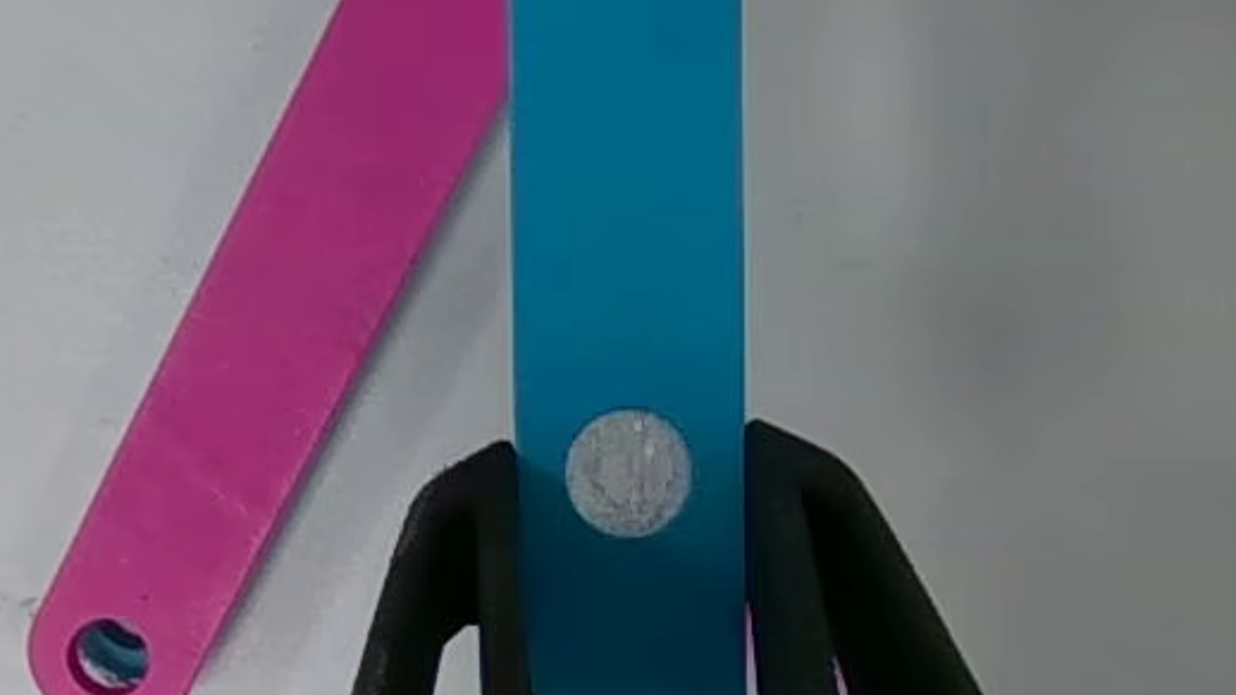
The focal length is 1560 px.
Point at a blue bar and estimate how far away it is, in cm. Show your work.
Position in the image: (628, 111)
Endpoints: (519, 457), (743, 451)
Span in pixels = sqrt((743 - 519)^2 + (457 - 451)^2) = 224 px
Actual span ≈ 1.8 cm
Depth = focal length * actual span / span in pixels = 1560 * 1.8 / 224 = 12.5 cm
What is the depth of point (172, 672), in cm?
18.1
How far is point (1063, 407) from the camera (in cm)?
17.9
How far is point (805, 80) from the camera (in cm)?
17.2
